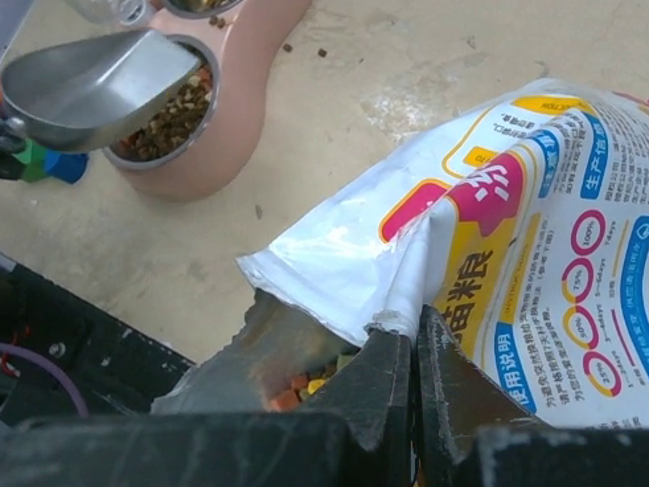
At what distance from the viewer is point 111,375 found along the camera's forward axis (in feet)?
1.80

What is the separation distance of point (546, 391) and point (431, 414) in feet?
0.39

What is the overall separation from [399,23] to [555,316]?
0.40 metres

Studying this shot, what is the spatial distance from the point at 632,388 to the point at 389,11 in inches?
17.02

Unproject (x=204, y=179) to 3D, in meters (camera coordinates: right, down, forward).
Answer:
(-0.106, -0.058, 0.546)

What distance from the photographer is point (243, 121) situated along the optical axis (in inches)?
21.34

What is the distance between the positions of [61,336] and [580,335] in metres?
0.51

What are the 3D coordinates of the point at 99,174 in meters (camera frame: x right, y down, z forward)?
(-0.226, -0.071, 0.633)

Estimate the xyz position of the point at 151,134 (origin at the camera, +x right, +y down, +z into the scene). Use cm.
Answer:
(-15.8, -10.1, 56.7)

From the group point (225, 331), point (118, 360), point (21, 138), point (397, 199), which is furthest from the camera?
point (118, 360)

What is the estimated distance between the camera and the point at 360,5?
548 mm

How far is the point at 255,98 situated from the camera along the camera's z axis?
554 millimetres

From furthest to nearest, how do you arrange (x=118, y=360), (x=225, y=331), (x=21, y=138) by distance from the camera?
(x=118, y=360), (x=225, y=331), (x=21, y=138)

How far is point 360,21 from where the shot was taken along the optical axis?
54.3 centimetres

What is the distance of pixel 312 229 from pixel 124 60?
0.34m

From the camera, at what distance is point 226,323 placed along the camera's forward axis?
51.5 cm

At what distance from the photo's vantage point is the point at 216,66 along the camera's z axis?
53.1 centimetres

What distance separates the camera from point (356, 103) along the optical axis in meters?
0.52

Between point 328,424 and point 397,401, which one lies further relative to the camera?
point 397,401

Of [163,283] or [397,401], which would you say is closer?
[397,401]

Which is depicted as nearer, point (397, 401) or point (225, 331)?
point (397, 401)

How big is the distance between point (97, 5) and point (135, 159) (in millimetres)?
228

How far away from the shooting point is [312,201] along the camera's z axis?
20.07 inches
